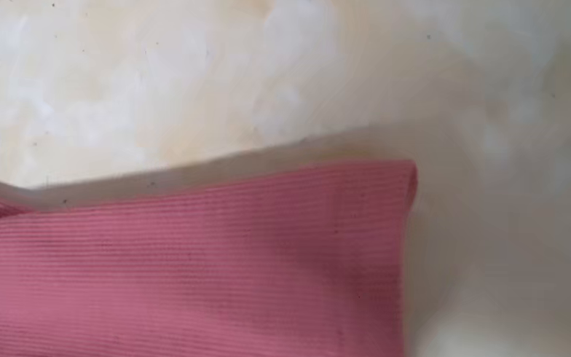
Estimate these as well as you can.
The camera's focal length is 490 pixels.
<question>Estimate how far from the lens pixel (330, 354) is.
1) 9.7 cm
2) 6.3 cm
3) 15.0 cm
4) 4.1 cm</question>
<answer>3) 15.0 cm</answer>
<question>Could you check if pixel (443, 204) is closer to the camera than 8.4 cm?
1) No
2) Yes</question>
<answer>1) No</answer>
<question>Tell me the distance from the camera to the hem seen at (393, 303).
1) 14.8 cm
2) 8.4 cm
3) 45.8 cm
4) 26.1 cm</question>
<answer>1) 14.8 cm</answer>
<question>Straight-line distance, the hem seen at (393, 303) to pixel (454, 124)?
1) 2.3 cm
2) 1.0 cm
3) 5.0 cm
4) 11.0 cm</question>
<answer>3) 5.0 cm</answer>
